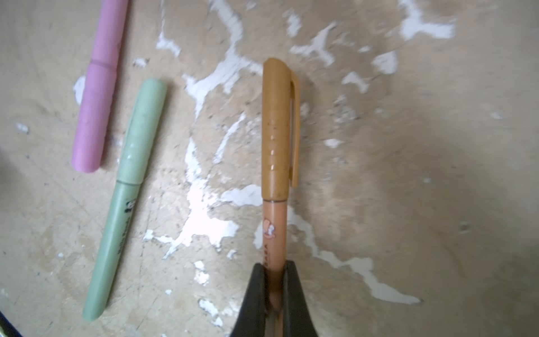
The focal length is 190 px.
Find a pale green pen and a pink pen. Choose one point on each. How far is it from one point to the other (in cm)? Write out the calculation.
Pale green pen: pixel (144, 116), depth ≈ 10.7 cm
Pink pen: pixel (96, 102), depth ≈ 10.7 cm
Gap across the image ≈ 2.9 cm
Depth gap = 10.7 - 10.7 = 0.0 cm
Distance = √(gap across the image² + depth gap²) = √(2.9² + 0.0²) = 2.9 cm
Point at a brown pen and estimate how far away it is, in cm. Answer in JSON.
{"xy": [285, 91], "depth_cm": 8.0}
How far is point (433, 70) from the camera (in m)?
0.120
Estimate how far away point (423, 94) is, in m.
0.120
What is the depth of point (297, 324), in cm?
6.2
